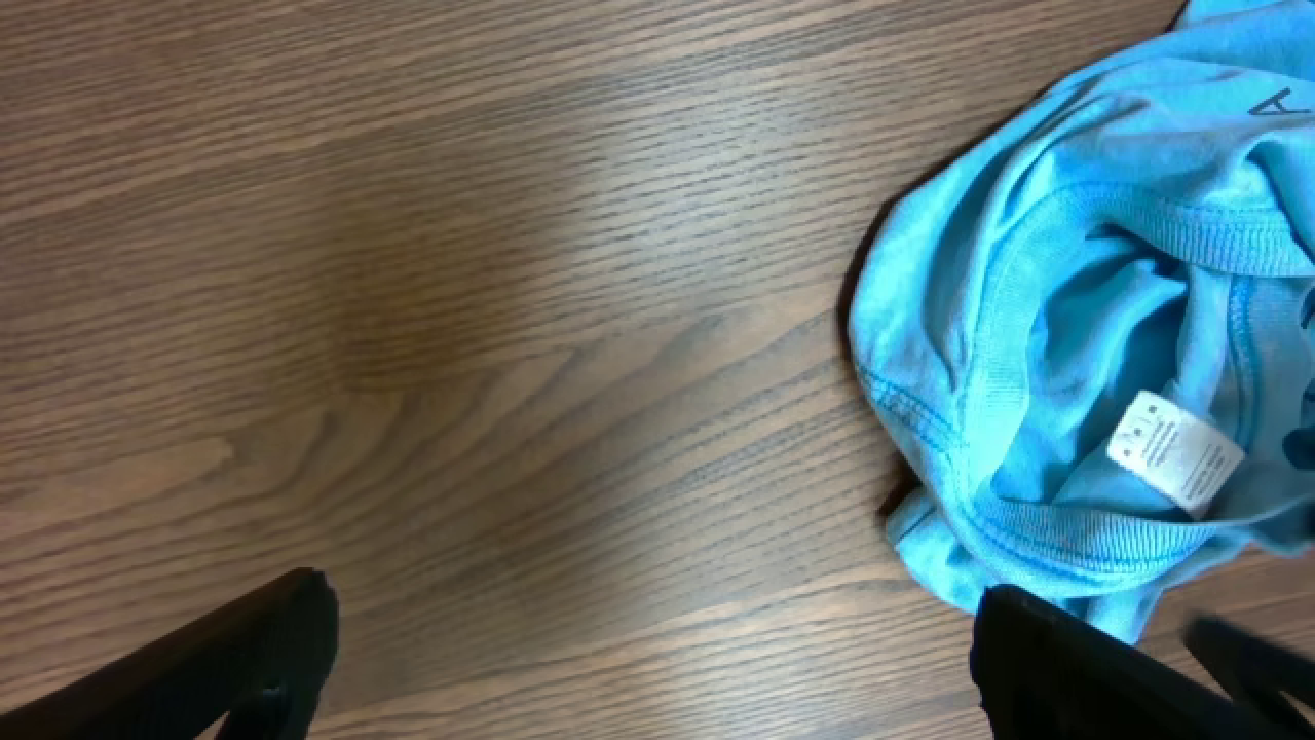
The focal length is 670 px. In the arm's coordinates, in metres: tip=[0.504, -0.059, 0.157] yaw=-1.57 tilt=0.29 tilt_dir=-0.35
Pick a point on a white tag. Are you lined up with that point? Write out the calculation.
White tag: at (1166, 445)
Going straight down, the gripper lands at: (611, 384)
Error right in the picture ≈ 0.203 m
Error up in the picture ≈ -0.017 m
Picture right, in the arm's axes = (cos(yaw), sin(yaw)) = (cos(-1.57), sin(-1.57)) = (0.001, -1.000)
Picture up, in the arm's axes = (-sin(yaw), cos(yaw)) = (1.000, 0.001)
Move = error right × picture right + error up × picture up = 0.203 × (0.001, -1.000) + (-0.017) × (1.000, 0.001) = (-0.017, -0.203) m
Target = tip + move = (0.504, -0.059) + (-0.017, -0.203) = (0.487, -0.262) m
Length of the move = √((-0.017)² + (-0.203)²) = 0.204 m
Lined up (within 0.02 m)? 0.204 ≥ 0.02, so no
